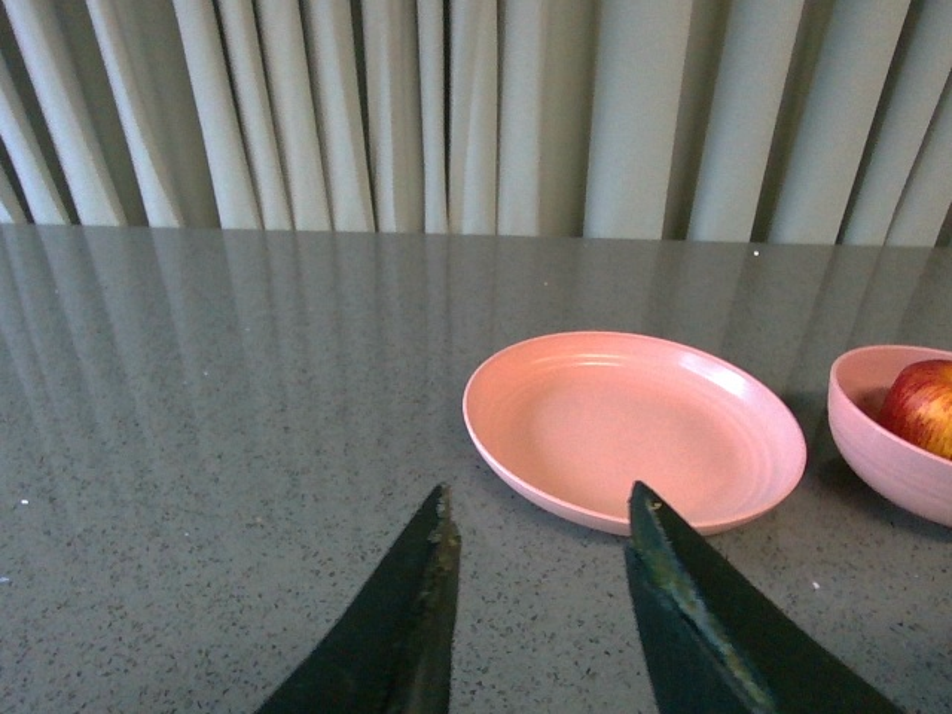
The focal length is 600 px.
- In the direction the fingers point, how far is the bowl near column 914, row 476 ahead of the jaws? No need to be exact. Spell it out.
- one hundred forty millimetres
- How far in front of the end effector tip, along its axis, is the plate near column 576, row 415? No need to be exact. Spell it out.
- two hundred forty-two millimetres
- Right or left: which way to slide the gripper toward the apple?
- right
